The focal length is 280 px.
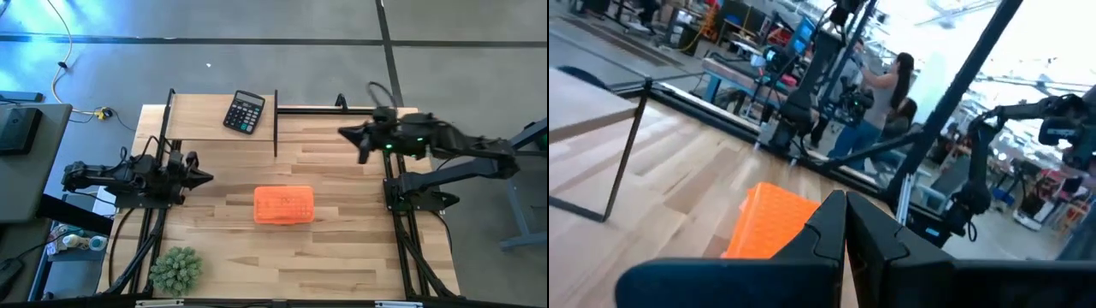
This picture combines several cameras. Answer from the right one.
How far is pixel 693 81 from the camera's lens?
3.365 meters

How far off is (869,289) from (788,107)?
2.247 feet

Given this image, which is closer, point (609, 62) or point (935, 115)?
point (935, 115)

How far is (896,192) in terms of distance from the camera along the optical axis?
0.823 meters

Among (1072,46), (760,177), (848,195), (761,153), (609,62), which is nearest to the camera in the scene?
(848,195)

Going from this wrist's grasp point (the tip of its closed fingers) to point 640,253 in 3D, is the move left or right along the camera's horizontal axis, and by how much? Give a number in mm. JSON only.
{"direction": "left", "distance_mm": 213}

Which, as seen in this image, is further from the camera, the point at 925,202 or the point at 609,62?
the point at 609,62

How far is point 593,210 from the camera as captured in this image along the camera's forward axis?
32.4 cm

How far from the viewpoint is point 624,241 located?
1.004 ft

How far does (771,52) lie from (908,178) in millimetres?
1376

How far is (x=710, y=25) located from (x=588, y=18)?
62.75 inches

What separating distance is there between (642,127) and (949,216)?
2.906ft

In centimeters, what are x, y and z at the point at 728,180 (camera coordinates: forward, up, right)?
(53.1, -4.5, -18.5)

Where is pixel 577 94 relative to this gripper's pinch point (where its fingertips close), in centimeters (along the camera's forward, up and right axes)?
(13.1, 7.3, -22.6)

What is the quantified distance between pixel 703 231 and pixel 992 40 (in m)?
0.733

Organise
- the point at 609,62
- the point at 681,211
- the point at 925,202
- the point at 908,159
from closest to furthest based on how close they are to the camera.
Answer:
1. the point at 681,211
2. the point at 908,159
3. the point at 925,202
4. the point at 609,62

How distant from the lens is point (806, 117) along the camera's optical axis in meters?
0.735

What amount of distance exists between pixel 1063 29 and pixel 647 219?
4.413 m

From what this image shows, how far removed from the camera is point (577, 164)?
377 mm

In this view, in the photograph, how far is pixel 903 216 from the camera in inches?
29.69

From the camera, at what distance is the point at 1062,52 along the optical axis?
10.723ft

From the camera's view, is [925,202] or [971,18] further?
[971,18]

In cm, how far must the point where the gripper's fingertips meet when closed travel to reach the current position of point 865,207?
2.2

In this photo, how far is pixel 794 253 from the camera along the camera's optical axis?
60 mm

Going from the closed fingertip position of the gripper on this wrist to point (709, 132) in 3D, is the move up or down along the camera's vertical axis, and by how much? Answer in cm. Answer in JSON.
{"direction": "up", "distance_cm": 8.0}

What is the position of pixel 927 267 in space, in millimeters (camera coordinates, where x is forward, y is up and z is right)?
(43, -17, 16)

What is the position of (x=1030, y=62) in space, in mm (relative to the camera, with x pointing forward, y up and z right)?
(3470, 1186, 2615)
